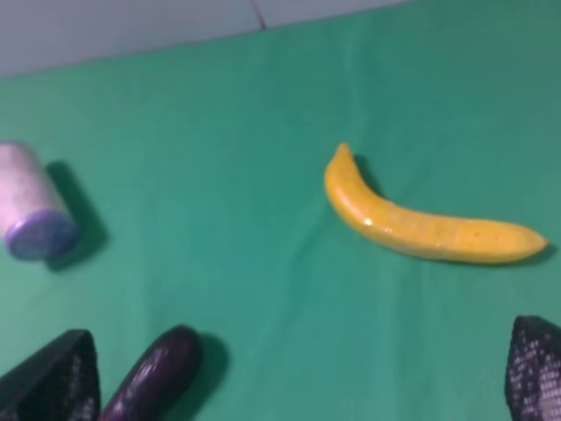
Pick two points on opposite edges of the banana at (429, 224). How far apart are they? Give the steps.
True size ≈ 15.9 cm
Edge pixels: (324, 176), (509, 261)
Size in the image = √((509 - 324)² + (261 - 176)²) = 204 px
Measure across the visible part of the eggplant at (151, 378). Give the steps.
True size ≈ 4.1 cm
Edge pixels: (134, 365), (177, 399)
Size in the image = √((177 - 134)² + (399 - 365)²) = 55 px
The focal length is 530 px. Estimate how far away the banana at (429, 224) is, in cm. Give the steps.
Distance from the camera = focal length · true size / size in the image = 530 · 15.9 / 204 = 41.3 cm
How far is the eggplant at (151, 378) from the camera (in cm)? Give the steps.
Distance from the camera = focal length · true size / size in the image = 530 · 4.1 / 55 = 39.5 cm
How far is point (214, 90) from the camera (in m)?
0.555
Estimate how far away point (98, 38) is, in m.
0.576
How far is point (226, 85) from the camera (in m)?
0.555
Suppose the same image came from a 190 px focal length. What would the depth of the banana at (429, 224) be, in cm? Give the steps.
Distance from the camera = focal length · true size / size in the image = 190 · 15.9 / 204 = 14.8 cm
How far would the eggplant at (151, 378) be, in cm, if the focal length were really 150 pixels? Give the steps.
Distance from the camera = focal length · true size / size in the image = 150 · 4.1 / 55 = 11.2 cm
